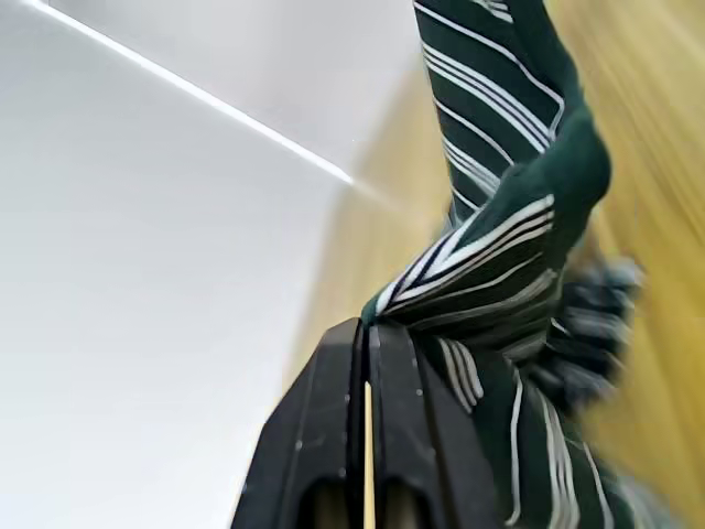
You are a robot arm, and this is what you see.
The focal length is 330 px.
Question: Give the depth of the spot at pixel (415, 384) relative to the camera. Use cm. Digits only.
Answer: 7

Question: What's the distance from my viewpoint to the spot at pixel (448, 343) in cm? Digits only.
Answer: 10

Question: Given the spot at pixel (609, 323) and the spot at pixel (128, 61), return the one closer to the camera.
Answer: spot at pixel (609, 323)

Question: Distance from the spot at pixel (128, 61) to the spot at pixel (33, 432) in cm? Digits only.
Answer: 86

